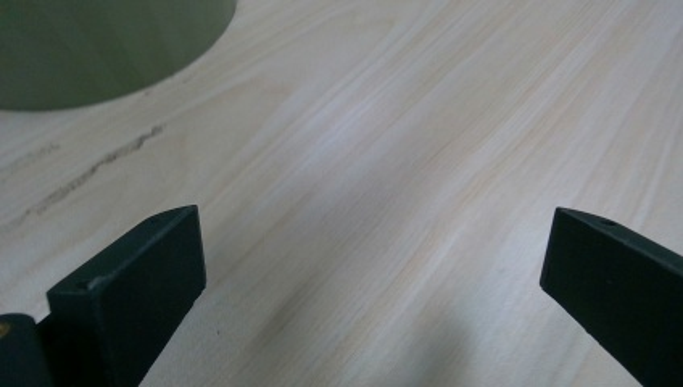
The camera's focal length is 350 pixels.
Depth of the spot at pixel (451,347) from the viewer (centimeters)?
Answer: 11.8cm.
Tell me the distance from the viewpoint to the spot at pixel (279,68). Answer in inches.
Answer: 7.0in.
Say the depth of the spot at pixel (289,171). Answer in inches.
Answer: 5.8in.
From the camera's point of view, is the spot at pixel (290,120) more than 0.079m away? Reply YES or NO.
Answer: YES.
